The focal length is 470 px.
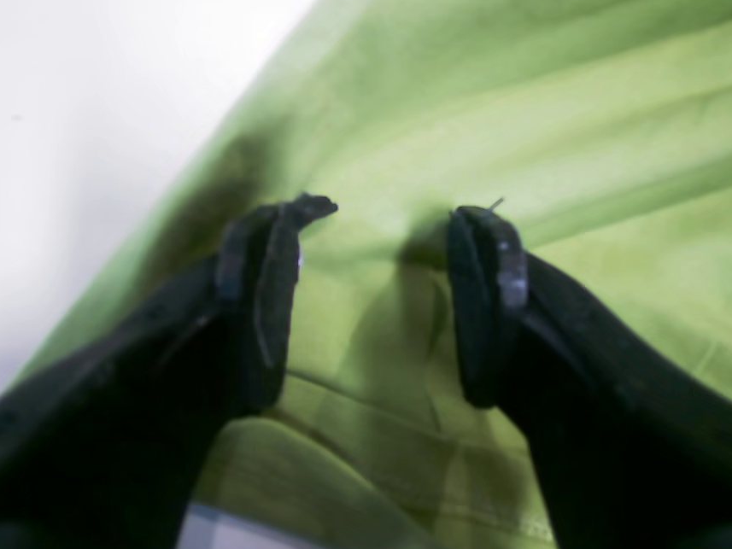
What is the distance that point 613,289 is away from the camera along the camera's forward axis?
12.2cm

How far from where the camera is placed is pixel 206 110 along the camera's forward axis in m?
0.13

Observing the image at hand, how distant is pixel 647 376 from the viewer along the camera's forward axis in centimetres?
6.1

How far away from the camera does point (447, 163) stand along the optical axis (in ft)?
0.41
